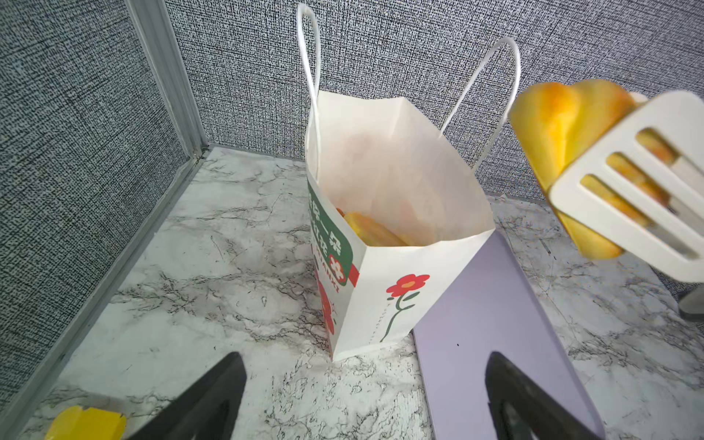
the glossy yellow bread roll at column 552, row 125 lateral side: right
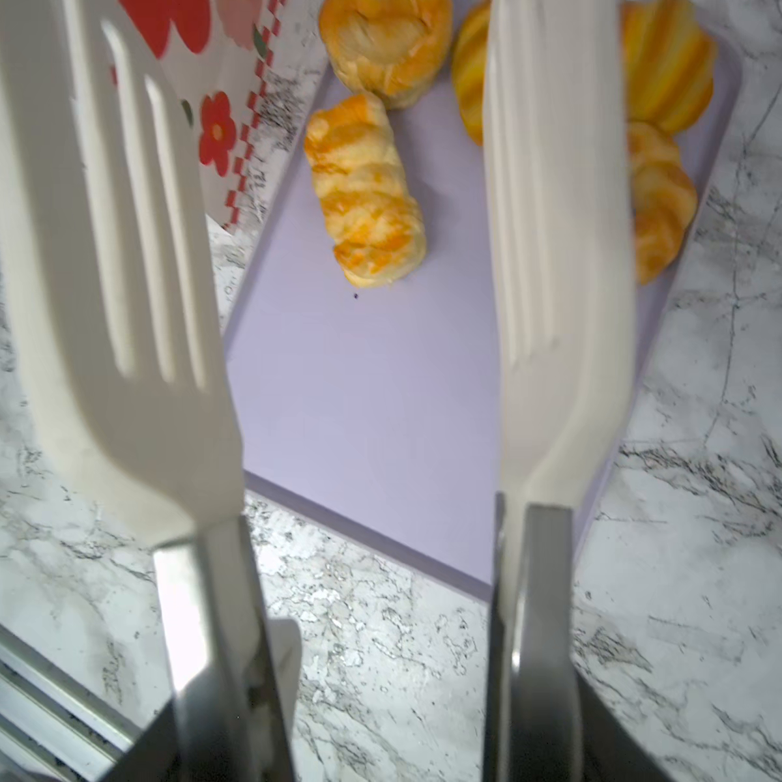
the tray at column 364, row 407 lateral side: left
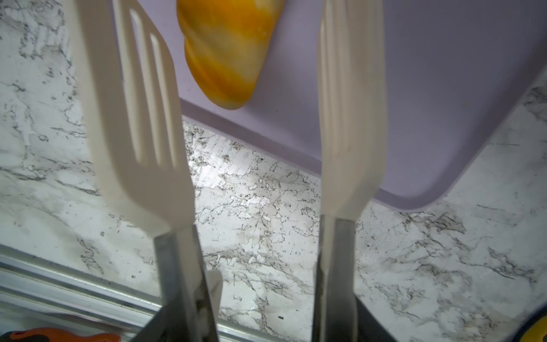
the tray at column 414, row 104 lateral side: right
